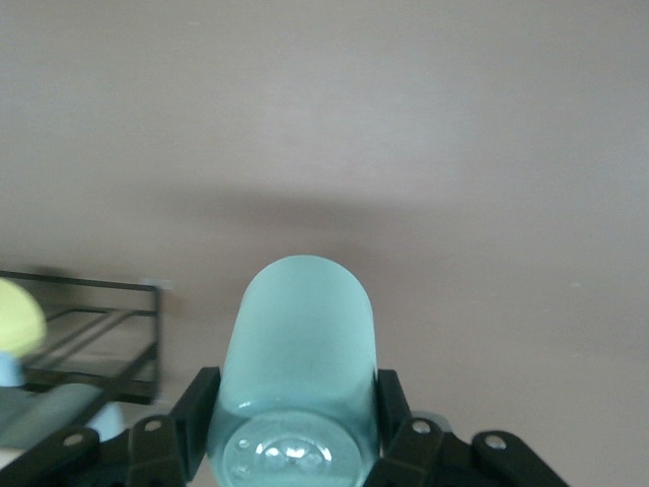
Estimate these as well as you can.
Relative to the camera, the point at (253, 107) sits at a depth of 36.8 centimetres.
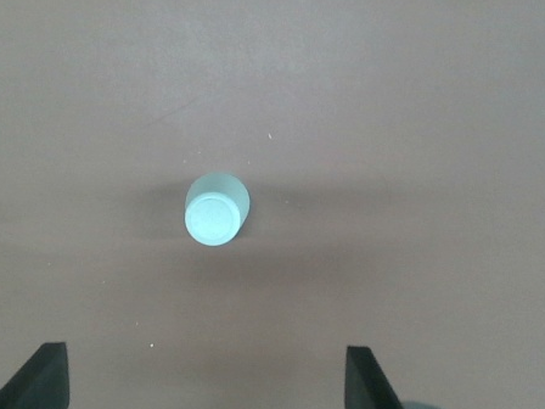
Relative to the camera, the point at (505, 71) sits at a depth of 54.6 centimetres.
